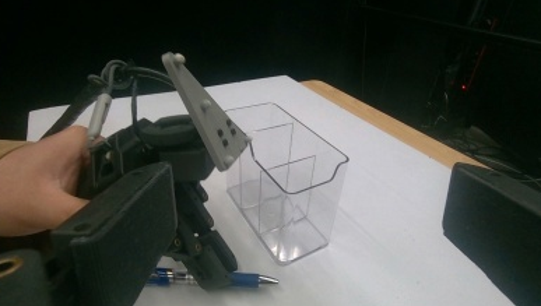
Input: What distance is the surface at [271, 296] from the camera at? Give it in cm.
Output: ~24.9 cm
Input: What's farther from the viewpoint: the surface at [203, 17] or the surface at [133, 161]?
Output: the surface at [203, 17]
Input: the surface at [106, 211] further from lens than the surface at [464, 55]
Output: no
Input: Find the depth of the surface at [491, 94]. Give it in cm.
Output: ~186.5 cm
Input: How far off is the surface at [487, 4] from whoever took this picture? Give it in cm.
Output: ~176.1 cm
Input: what is distance between the surface at [271, 296] and the surface at [133, 161]
Give it in cm.
Output: ~15.5 cm
Input: Give me the direct distance from the surface at [491, 94] to the surface at [203, 17]. Give it in cm.
Output: ~183.2 cm
